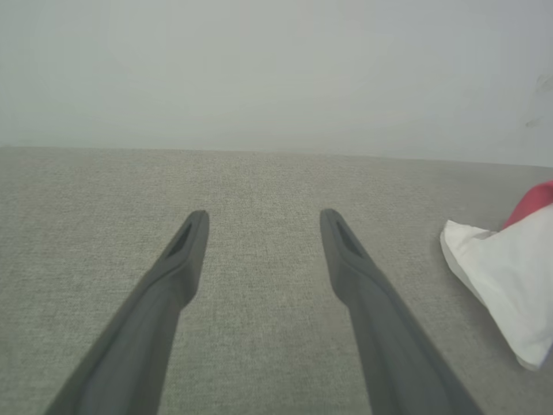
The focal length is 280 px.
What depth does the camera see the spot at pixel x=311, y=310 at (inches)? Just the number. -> 7
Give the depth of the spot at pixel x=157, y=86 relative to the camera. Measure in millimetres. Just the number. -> 465
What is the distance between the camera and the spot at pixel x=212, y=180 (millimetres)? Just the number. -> 283
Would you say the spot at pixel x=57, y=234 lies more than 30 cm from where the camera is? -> No
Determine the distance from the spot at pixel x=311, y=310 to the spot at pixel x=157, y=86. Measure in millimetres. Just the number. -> 454
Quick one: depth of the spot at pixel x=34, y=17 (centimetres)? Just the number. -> 38
